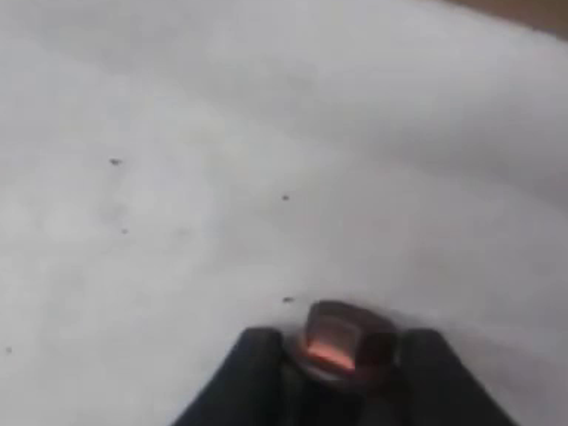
The vector from pixel [161, 48] to the copper bolt @ [342, 336] has a length of 6 cm.
Along the camera's viewing axis, the copper bolt @ [342, 336] is 11 cm out.
Pixel [147, 374] is at a depth of 13 cm.
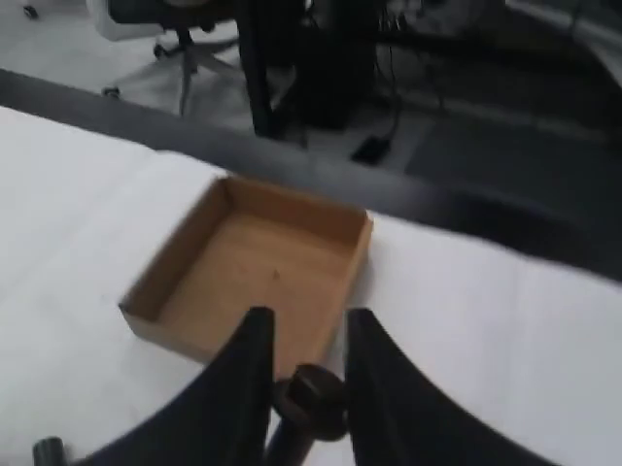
The vector from the bolt @ [309, 393] to pixel [443, 173] has a length of 91 cm.
Along the camera's viewing axis, the bolt @ [309, 393] is 10 cm out.
Pixel [155, 271] is at a depth of 38 cm.
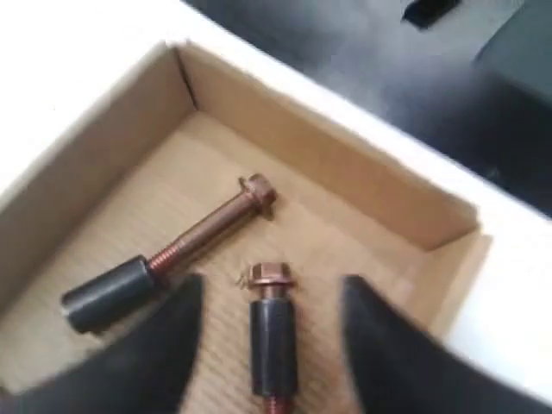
The vector from the brown cardboard box @ [345, 165] to pixel [241, 78] has a length of 6 cm.
Along the camera's viewing axis, the brown cardboard box @ [345, 165] is 18 cm out.
Pixel [412, 57] is at a depth of 24 cm.
